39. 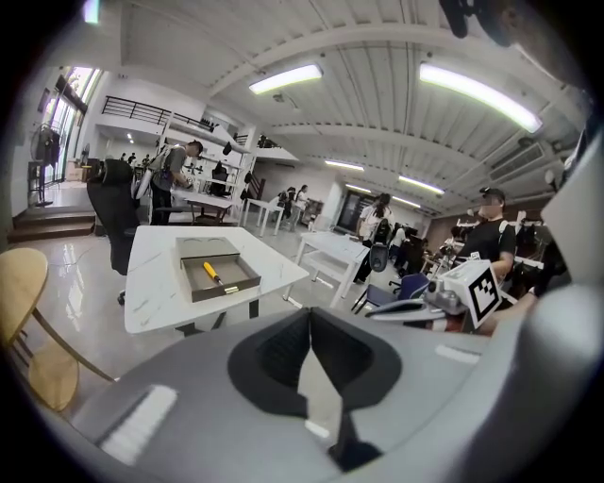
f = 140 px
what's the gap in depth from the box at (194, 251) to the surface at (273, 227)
3.87 m
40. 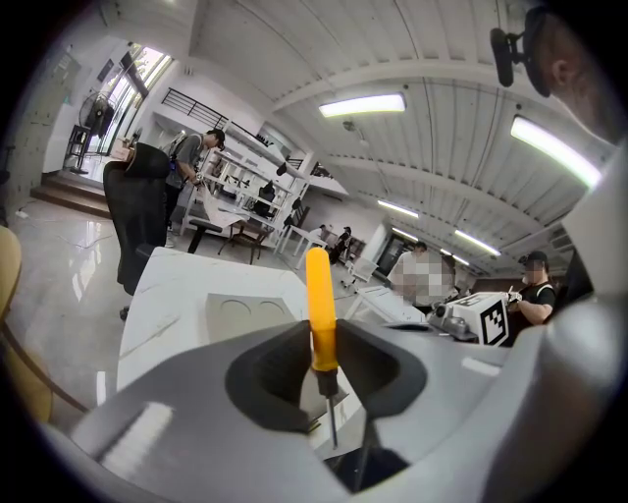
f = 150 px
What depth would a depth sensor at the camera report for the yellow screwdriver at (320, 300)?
0.11 m
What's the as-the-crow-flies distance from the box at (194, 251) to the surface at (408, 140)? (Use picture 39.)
3.29 m
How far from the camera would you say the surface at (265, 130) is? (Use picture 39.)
3.25 m
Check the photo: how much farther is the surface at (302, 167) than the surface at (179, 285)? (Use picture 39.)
4.75 m
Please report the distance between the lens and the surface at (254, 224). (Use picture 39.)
4.03 m
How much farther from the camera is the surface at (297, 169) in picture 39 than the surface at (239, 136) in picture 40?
3.23 m
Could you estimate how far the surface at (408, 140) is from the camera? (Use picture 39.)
1.92 m
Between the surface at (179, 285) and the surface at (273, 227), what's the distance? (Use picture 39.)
4.07 m
